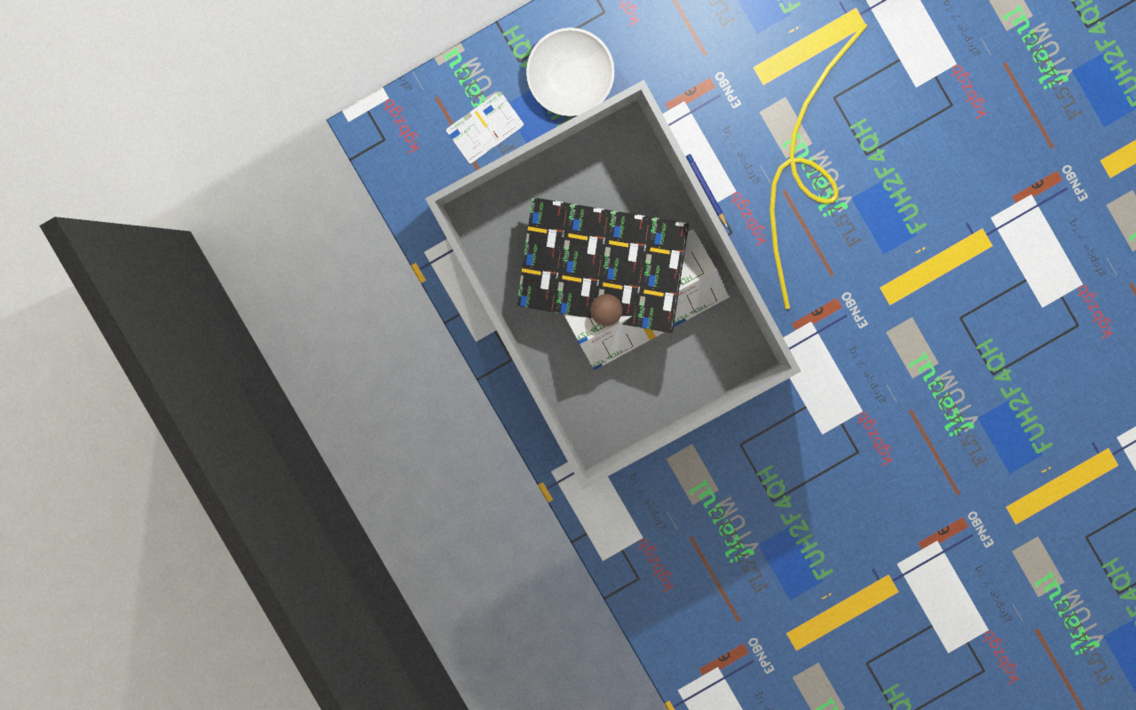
Estimate depth: the ball near (606, 310).
It's 3.61 m away.
What's the distance from my viewpoint to the bowl near (570, 71)?
Close to 3.73 m.
If I'm looking through this camera, how far away is the spot at (966, 553)?
3.76 m or so.
Distance between the spot at (531, 259) and the ball near (606, 310) please
Around 0.13 m.
Now find how far the bowl near (570, 71) is from the book near (603, 263).
It comes to 0.27 m.
